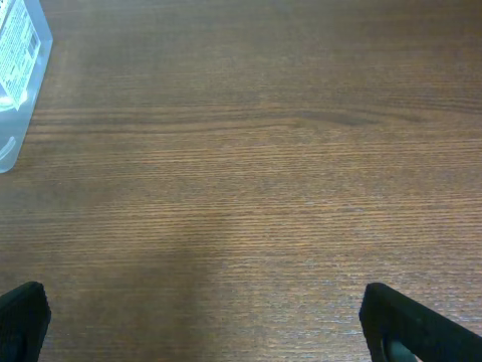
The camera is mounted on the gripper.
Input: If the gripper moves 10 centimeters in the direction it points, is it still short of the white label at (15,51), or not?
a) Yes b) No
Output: a
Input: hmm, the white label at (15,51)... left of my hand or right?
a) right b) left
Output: b
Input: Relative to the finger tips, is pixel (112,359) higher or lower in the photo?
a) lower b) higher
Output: a
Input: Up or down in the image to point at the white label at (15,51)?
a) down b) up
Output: b
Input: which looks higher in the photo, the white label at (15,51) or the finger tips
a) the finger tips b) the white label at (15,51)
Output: b
